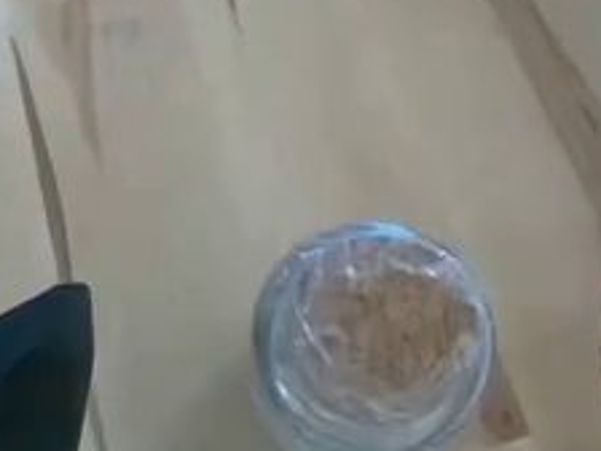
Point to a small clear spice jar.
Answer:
(371,347)

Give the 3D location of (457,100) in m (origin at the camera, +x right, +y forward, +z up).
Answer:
(0.038, 0.214, 0.031)

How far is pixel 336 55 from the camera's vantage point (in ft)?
0.710

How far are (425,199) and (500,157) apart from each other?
0.022 metres

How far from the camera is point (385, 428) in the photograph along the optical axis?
13.1cm

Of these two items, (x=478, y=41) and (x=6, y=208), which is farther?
(x=478, y=41)

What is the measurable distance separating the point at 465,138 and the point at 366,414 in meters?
0.098

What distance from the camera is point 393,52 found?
0.218m

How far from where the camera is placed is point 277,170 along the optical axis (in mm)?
205

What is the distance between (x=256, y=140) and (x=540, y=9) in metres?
0.083

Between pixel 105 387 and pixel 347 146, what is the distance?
0.078m

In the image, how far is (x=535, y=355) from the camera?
192mm

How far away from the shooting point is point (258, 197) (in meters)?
0.202

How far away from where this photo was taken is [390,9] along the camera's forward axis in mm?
222

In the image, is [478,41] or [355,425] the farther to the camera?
[478,41]

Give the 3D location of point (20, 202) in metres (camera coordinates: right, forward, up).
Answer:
(-0.064, 0.198, 0.005)

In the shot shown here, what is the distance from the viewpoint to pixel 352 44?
0.218 meters

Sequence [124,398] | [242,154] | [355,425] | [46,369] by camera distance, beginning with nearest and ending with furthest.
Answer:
[46,369]
[355,425]
[124,398]
[242,154]
